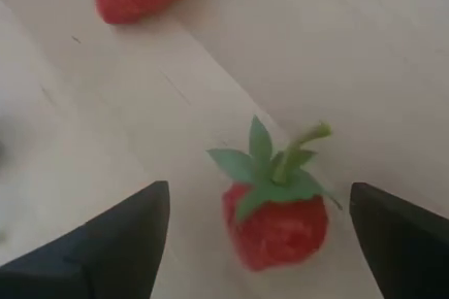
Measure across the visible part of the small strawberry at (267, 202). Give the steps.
Real span ≈ 4.0 cm
Edge pixels: (265, 269), (270, 137)
Span in the image = √((270 - 265)² + (269 - 137)²) = 132 px
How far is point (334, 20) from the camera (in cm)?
11.8
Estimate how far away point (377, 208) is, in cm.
8.9
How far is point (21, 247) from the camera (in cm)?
13.5
